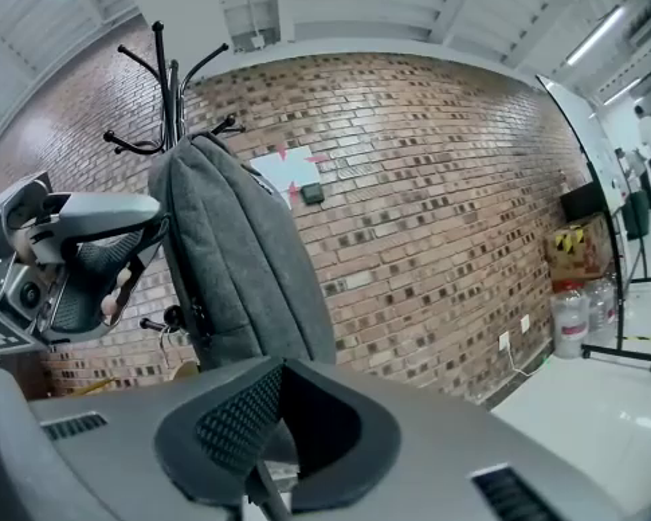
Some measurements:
Q: Please give distance of point (346, 138) from point (295, 329). Use millimetres. Answer in JSON.
A: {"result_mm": 1036}
Q: What's the distance between the backpack at (244, 253) and point (277, 302)? Use millimetres. Answer in JSON.
A: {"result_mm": 51}
Q: Give the 3D distance separating point (348, 339) and point (227, 359). Use millimetres. Answer in JSON.
A: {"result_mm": 759}
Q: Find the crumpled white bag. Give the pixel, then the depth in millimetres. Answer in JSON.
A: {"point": null, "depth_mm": null}
